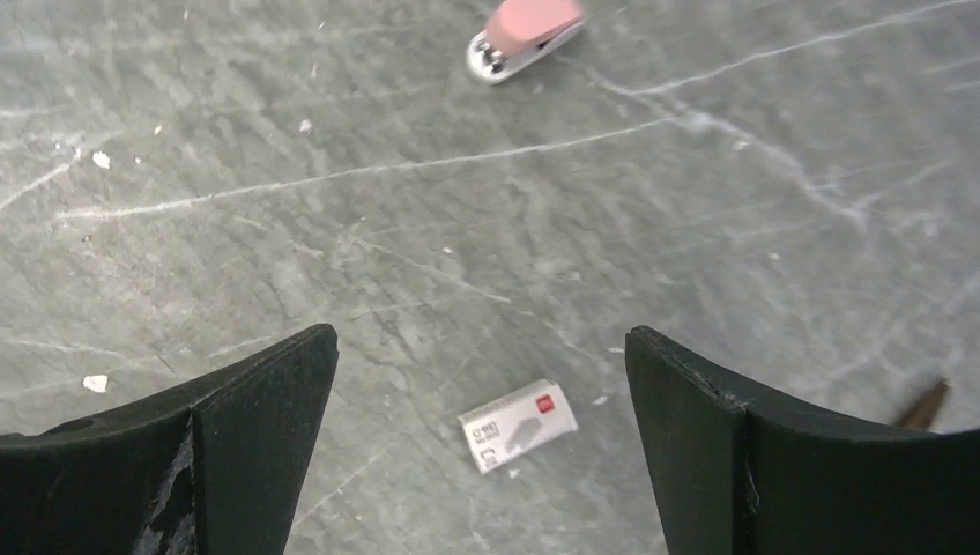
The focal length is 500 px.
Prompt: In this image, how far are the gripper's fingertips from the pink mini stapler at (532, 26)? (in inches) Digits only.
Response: 6.7

